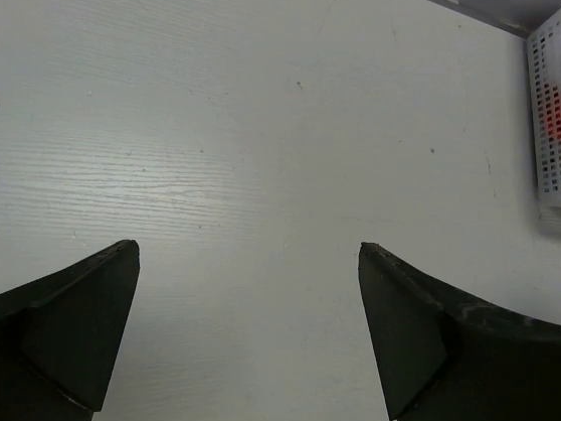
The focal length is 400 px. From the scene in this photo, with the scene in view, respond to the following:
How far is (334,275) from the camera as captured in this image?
1.416ft

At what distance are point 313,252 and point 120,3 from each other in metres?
0.307

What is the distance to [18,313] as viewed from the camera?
3.07 inches

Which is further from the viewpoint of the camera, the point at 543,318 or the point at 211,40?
the point at 543,318

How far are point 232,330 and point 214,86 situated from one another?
24.0 cm

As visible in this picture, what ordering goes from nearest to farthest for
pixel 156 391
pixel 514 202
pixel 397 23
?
pixel 156 391 → pixel 397 23 → pixel 514 202

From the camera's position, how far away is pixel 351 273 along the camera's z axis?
442 millimetres

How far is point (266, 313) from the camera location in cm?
39.2

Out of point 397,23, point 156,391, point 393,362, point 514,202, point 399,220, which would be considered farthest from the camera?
point 514,202

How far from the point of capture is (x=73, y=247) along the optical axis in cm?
31.9

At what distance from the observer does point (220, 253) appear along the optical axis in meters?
0.376

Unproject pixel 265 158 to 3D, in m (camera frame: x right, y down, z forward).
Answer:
(-0.015, -0.054, 0.409)

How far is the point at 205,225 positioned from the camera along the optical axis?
0.372 metres

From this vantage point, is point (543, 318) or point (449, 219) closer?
point (449, 219)

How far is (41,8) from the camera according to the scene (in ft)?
1.067

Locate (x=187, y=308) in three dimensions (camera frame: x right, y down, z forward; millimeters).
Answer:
(-85, 89, 357)

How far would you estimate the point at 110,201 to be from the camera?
1.100 ft

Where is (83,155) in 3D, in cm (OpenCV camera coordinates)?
(-16.9, -4.7, 32.9)

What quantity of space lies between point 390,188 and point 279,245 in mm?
165

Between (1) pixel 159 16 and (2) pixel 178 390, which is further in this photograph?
(1) pixel 159 16

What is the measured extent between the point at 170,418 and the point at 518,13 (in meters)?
0.734

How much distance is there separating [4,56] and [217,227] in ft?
0.752

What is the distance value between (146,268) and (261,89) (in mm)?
217
